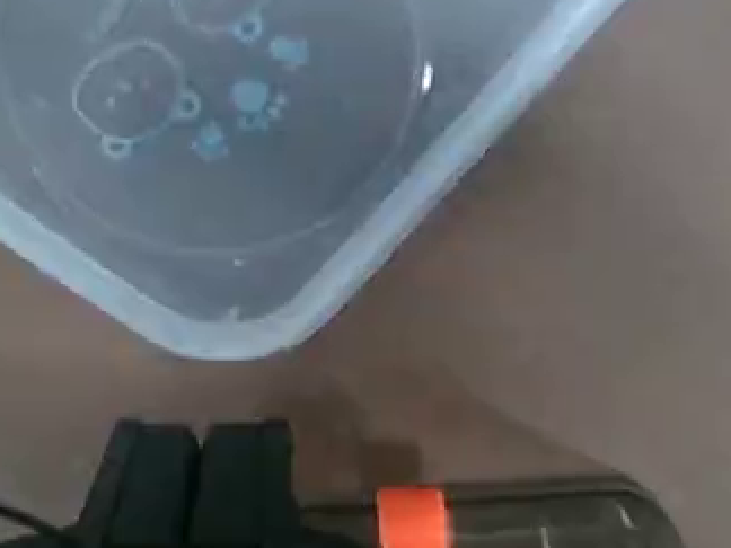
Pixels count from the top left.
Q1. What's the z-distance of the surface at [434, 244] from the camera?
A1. 200 millimetres

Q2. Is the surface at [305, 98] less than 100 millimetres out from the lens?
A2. No

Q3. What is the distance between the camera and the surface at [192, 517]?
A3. 119 millimetres

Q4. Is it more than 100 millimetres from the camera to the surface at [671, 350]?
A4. Yes

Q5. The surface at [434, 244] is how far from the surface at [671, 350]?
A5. 62 millimetres

